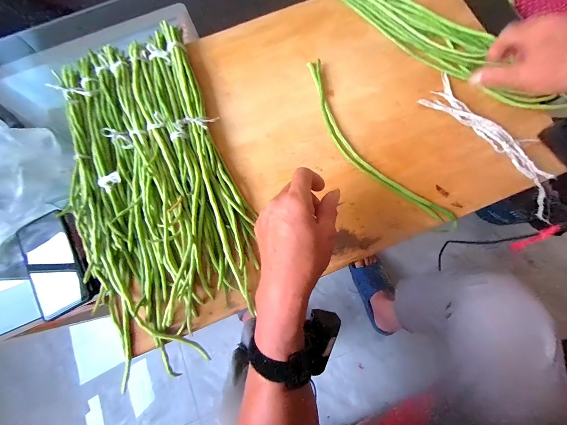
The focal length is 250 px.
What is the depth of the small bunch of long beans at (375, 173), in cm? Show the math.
Edge pixels: (306, 63), (445, 222)
True span ≈ 35.5 cm
Span in the image = sqrt((445 - 306)^2 + (222 - 63)^2) = 211 px
Depth = focal length * true span / span in the image = 250 * 35.5 / 211 = 42.1 cm
